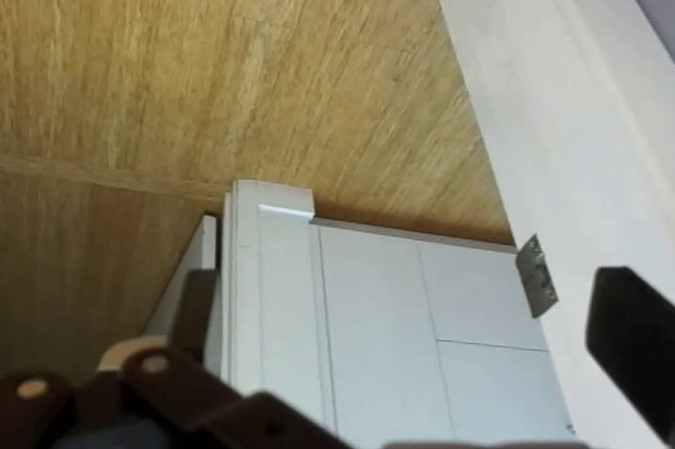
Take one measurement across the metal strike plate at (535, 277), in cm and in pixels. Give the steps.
Physical size ≈ 5.5 cm
Edges: (524, 243), (546, 311)
Size in pixels = sqrt((546 - 524)^2 + (311 - 243)^2) = 71 px
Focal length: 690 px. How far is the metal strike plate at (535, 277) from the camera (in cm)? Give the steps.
Depth = focal length * physical size / size in pixels = 690 * 5.5 / 71 = 53.5 cm
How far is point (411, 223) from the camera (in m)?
2.20
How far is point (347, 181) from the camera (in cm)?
202.9
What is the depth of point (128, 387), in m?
0.11
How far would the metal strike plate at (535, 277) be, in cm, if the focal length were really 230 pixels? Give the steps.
Depth = focal length * physical size / size in pixels = 230 * 5.5 / 71 = 17.8 cm
